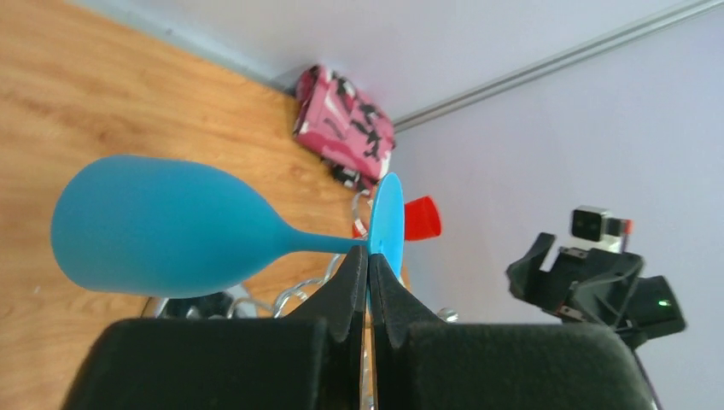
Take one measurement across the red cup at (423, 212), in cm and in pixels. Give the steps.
Actual size: about 8.0 cm
Edges: (423, 197), (423, 239)
Size in pixels = 239 - 197 = 42 px
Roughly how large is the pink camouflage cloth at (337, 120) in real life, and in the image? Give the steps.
Actual size: about 23.9 cm
Edges: (296, 92), (390, 157)
Size in pixels = sqrt((390 - 296)^2 + (157 - 92)^2) = 114 px
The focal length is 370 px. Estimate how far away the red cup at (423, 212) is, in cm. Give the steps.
Depth = focal length * actual size / size in pixels = 370 * 8.0 / 42 = 70.5 cm
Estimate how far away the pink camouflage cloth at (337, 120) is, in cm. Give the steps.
Depth = focal length * actual size / size in pixels = 370 * 23.9 / 114 = 77.6 cm
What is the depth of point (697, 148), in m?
0.711
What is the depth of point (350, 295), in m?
0.093
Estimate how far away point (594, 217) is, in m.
0.482
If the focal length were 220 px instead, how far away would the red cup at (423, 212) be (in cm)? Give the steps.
Depth = focal length * actual size / size in pixels = 220 * 8.0 / 42 = 41.9 cm
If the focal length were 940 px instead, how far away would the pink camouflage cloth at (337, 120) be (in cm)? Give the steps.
Depth = focal length * actual size / size in pixels = 940 * 23.9 / 114 = 197.1 cm
